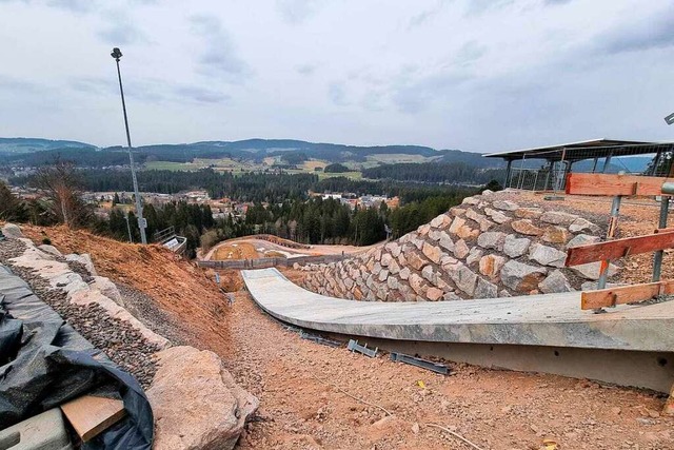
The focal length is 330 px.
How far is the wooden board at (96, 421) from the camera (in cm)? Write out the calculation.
Edges: (74, 430), (121, 400)
Actual size ≈ 33.7 cm
Size in pixels = sqrt((121 - 74)^2 + (430 - 400)^2) = 56 px
Depth = focal length * actual size / size in pixels = 330 * 33.7 / 56 = 198.6 cm
